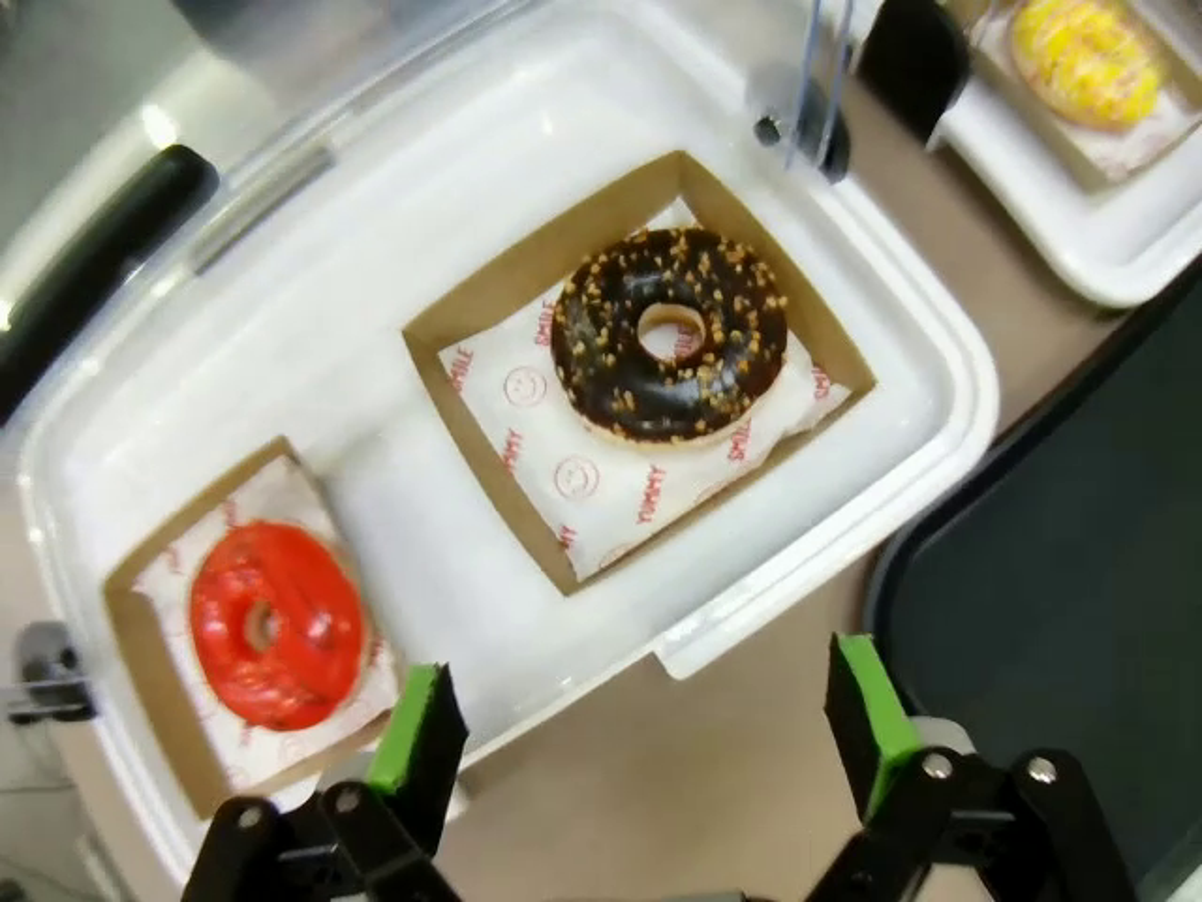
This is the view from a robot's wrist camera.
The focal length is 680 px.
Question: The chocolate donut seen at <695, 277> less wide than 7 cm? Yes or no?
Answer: no

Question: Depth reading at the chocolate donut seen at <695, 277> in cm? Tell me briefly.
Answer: Roughly 25.6 cm from the viewpoint.

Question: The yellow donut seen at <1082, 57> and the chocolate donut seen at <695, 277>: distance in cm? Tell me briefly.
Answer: About 25.8 cm apart.

